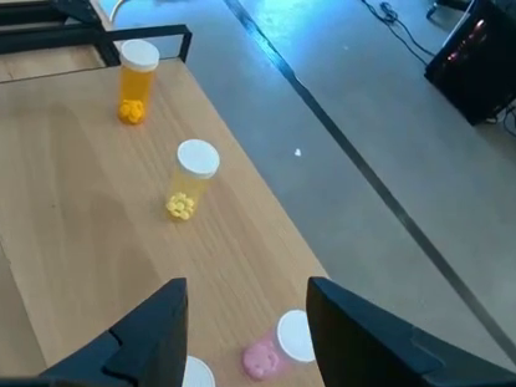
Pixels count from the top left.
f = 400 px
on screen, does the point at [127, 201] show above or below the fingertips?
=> above
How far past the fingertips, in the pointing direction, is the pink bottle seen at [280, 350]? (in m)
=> 0.068 m
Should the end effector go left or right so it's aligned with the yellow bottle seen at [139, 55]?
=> left
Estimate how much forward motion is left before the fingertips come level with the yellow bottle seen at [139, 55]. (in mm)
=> 204 mm
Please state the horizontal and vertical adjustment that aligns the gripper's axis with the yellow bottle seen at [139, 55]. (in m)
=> 0.064 m left, 0.068 m up
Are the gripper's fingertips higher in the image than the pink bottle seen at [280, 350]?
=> yes
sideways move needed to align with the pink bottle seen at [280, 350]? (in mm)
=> 21 mm right
